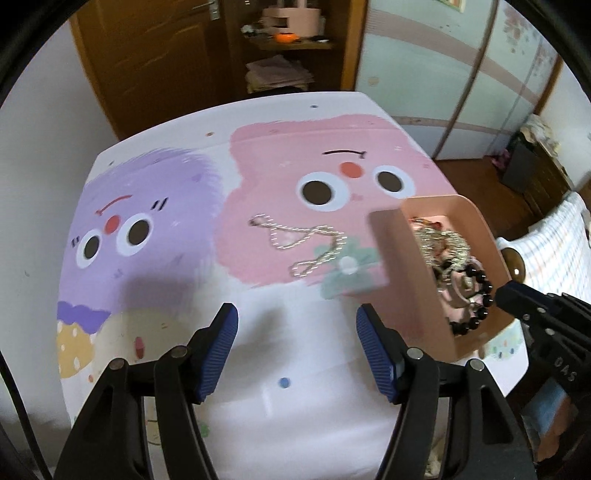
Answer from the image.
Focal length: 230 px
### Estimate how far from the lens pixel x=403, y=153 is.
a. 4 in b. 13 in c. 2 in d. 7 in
b

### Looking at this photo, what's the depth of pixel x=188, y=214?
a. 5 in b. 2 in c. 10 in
c

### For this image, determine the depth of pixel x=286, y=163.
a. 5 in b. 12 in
b

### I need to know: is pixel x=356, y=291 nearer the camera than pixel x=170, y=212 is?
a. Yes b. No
a

